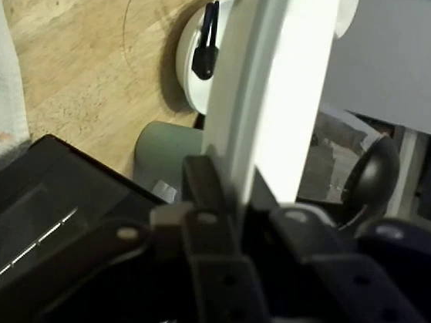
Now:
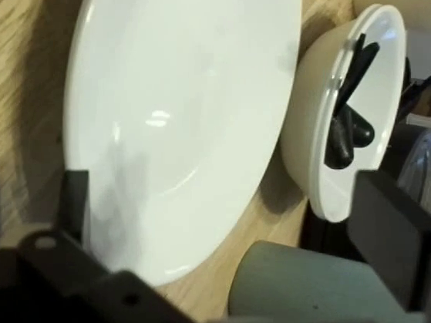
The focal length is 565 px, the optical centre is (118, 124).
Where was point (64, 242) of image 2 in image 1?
on the gripper
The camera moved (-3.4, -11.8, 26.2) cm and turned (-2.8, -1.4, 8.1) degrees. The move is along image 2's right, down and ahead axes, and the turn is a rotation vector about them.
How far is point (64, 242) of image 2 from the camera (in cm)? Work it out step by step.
In image 1: it moves with the camera, so can't triangulate
Depth ≈ 11.9 cm
